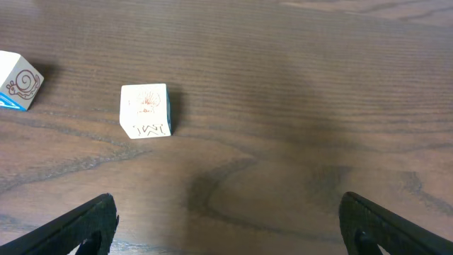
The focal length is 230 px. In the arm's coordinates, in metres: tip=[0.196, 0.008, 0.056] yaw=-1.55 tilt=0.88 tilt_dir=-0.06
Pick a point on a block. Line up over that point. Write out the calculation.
Block: pixel (21, 78)
Spot straight below the gripper: (214, 221)
Gap right in the picture ≈ -0.140 m
Gap up in the picture ≈ 0.088 m
Picture right, in the arm's axes = (cos(yaw), sin(yaw)) = (cos(-1.55), sin(-1.55)) = (0.021, -1.000)
Picture up, in the arm's axes = (-sin(yaw), cos(yaw)) = (1.000, 0.021)
Move = gap right * picture right + gap up * picture up = -0.140 * (0.021, -1.000) + 0.088 * (1.000, 0.021) = (0.085, 0.142) m
Target = tip + move = (0.196, 0.008) + (0.085, 0.142) = (0.281, 0.150) m
Distance to move = sqrt(0.085^2 + 0.142^2) = 0.165 m
Lined up before the move (within 0.02 m)? 0.165 >= 0.02, so no
